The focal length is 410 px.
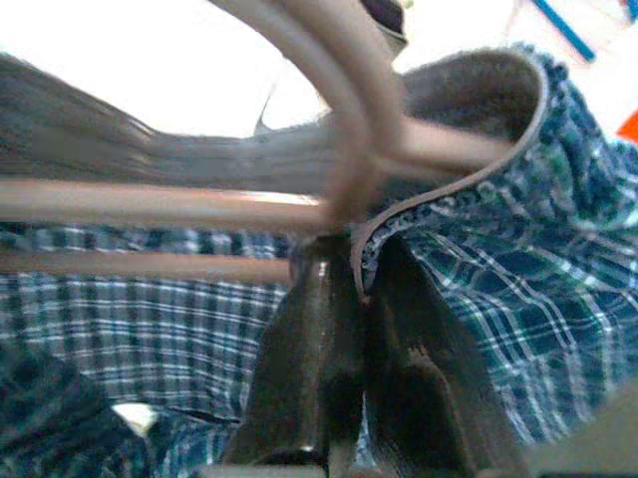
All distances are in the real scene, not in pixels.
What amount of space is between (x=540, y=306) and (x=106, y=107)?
0.149 m

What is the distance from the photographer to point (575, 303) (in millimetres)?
94

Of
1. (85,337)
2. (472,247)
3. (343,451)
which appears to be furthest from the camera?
(85,337)

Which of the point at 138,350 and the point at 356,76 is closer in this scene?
the point at 356,76

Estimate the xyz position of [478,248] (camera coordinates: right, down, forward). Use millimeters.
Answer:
(35, 3, 90)

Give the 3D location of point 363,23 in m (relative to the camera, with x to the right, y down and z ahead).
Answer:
(0.007, -0.035, 0.066)

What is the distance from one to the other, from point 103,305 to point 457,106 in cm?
15.8

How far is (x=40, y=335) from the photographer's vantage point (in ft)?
0.538

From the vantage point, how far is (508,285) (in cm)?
9.8

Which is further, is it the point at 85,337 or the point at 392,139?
the point at 85,337

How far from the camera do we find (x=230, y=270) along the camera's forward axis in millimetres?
122

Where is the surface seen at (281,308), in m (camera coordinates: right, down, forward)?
(-0.006, 0.012, 0.065)

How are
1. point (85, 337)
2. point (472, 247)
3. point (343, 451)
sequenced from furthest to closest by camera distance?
point (85, 337) → point (472, 247) → point (343, 451)

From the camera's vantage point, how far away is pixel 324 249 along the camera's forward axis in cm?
7.3

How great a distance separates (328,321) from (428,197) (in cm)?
2.6

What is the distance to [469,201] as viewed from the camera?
0.222ft

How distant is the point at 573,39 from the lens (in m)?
0.503

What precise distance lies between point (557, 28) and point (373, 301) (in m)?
0.606

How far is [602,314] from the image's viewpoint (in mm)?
93

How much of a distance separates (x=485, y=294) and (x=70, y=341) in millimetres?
163

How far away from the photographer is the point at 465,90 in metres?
0.071
